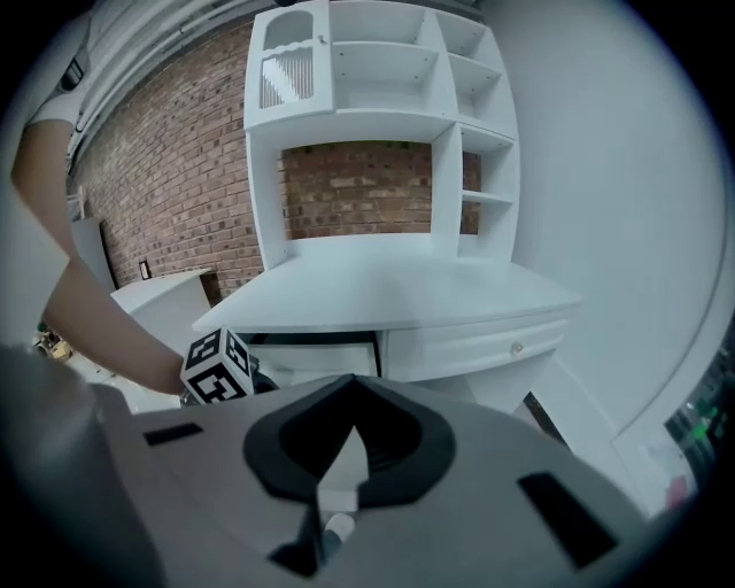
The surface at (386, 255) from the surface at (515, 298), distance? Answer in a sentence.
Between the surface at (386, 255) and the surface at (515, 298), the distance is 0.469 m.
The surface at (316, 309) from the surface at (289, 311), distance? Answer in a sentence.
Between the surface at (316, 309) and the surface at (289, 311), the distance is 0.051 m.
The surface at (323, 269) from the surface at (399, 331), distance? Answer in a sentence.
Between the surface at (323, 269) and the surface at (399, 331), the distance is 0.357 m.
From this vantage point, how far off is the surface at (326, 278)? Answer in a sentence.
In this image, the depth of the surface at (326, 278) is roughly 0.474 m.
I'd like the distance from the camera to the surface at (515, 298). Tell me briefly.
The depth at the surface at (515, 298) is 0.329 m.
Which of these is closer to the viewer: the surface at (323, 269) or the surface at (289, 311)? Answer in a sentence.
From the camera's viewpoint, the closer of the surface at (323, 269) and the surface at (289, 311) is the surface at (289, 311).
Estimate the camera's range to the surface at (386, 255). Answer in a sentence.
Seen from the camera, the surface at (386, 255) lies at a depth of 0.684 m.
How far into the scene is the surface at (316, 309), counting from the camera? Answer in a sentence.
From the look of it, the surface at (316, 309) is 0.322 m from the camera.
